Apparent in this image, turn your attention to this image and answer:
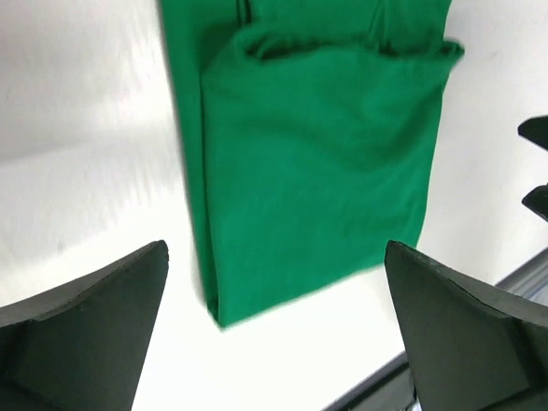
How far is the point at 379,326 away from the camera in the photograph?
411 millimetres

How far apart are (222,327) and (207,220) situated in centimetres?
8.7

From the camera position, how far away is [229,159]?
226 millimetres

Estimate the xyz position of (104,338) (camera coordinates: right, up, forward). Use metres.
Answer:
(-0.045, -0.035, 0.096)

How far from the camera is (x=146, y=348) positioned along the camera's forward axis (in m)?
0.13

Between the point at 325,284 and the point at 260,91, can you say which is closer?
the point at 260,91

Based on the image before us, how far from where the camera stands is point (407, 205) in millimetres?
324

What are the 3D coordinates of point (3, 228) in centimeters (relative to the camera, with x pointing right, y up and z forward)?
(-13.5, -1.1, 18.1)

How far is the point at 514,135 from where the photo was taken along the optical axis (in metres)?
0.42

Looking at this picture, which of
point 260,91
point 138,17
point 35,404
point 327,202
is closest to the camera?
point 35,404

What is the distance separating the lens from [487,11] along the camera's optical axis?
30.9 centimetres

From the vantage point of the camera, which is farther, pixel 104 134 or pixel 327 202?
pixel 327 202

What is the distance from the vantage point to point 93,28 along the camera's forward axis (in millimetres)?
169

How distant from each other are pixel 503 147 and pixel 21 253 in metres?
0.46

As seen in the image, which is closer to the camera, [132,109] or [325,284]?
[132,109]

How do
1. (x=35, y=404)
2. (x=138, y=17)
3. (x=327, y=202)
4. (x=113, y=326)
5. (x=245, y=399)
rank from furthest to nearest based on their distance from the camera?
(x=245, y=399) → (x=327, y=202) → (x=138, y=17) → (x=113, y=326) → (x=35, y=404)

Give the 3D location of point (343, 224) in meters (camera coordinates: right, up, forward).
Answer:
(0.053, -0.016, 0.290)

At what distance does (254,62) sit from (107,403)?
17.8cm

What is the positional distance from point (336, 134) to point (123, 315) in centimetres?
19.2

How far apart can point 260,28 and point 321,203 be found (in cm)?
12.5

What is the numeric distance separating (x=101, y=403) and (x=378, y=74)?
0.25 m

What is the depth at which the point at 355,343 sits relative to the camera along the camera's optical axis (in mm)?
397

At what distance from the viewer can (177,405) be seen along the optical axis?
0.29m
